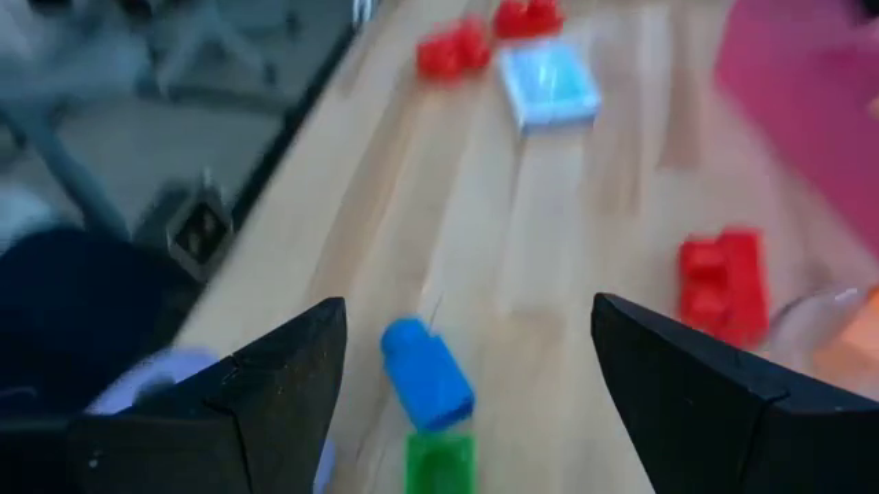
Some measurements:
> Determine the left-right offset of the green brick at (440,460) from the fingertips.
left 0.9 cm
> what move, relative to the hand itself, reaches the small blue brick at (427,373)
left 1.5 cm, then down 8.2 cm, then forward 9.0 cm
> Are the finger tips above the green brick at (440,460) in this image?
yes
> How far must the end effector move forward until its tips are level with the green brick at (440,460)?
around 5.7 cm
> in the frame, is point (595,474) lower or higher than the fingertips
lower
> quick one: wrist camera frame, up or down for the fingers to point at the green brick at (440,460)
down
